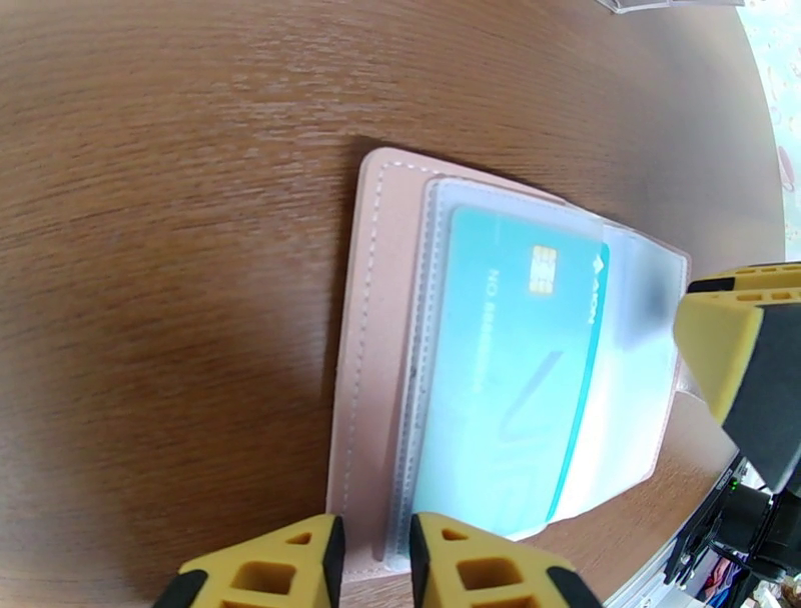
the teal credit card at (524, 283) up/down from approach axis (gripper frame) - up: 4.7 cm
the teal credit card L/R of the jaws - right
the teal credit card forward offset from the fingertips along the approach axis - 3.1 cm
